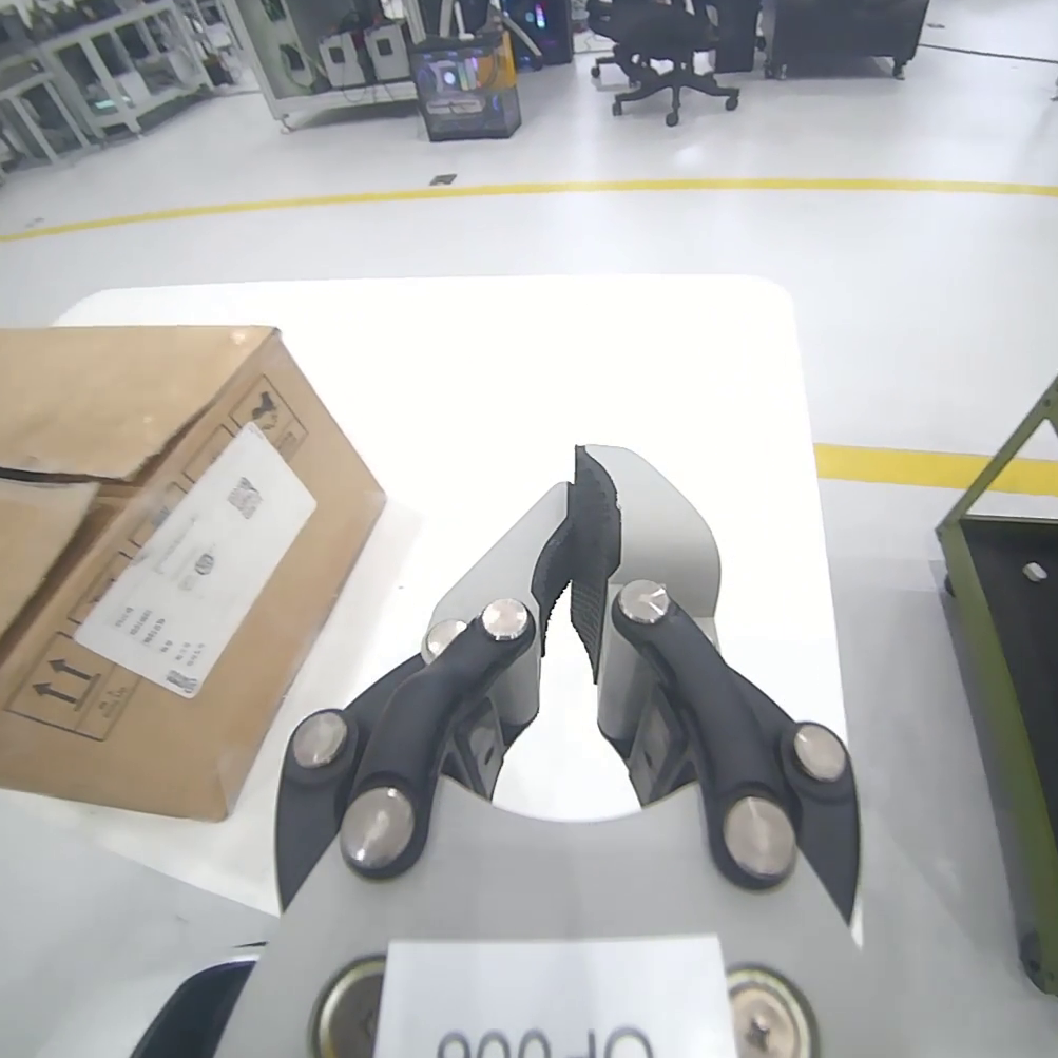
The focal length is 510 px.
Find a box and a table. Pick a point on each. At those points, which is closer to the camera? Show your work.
Box: at (83, 540), depth: about 21.0 cm
Table: at (577, 370), depth: about 47.7 cm
Comparison: 21.0 < 47.7
Closer: box
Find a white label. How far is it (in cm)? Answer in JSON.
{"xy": [196, 571], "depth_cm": 25.5}
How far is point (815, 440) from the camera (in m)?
1.14
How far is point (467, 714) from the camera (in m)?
0.08
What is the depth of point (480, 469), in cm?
42.0
